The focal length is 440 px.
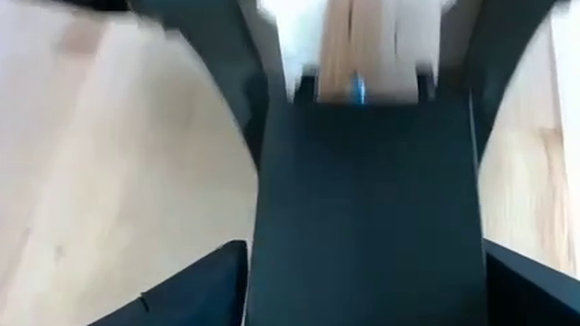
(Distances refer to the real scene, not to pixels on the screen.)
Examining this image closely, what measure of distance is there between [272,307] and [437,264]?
0.034 m

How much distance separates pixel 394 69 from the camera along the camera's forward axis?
17.0 centimetres

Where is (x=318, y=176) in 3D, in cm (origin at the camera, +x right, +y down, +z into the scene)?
(0.6, 0.3, 9.6)

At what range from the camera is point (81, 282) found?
14.9cm

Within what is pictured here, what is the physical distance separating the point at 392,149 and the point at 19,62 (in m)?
0.168

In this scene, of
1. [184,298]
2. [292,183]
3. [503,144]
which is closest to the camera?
[184,298]

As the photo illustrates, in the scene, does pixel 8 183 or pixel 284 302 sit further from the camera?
pixel 8 183

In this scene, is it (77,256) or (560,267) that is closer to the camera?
(560,267)

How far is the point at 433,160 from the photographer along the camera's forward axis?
9.4cm

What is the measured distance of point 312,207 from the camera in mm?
93

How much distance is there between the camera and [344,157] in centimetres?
9.7

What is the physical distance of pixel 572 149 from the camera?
147mm

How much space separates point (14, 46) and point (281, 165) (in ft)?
0.515

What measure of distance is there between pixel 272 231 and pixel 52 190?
0.358ft

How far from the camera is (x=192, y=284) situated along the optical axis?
0.258ft

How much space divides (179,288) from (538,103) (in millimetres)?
145

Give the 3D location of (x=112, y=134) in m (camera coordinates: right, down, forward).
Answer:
(-0.066, -0.010, 0.172)

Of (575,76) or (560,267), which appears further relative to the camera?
(575,76)

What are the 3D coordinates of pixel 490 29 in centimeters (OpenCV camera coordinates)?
(4.9, -3.3, 10.4)

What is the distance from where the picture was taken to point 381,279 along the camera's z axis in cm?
8.4

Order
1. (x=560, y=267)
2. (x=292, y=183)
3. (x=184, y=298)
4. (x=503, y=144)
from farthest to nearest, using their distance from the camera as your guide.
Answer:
(x=503, y=144) → (x=560, y=267) → (x=292, y=183) → (x=184, y=298)

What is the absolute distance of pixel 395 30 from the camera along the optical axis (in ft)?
0.586
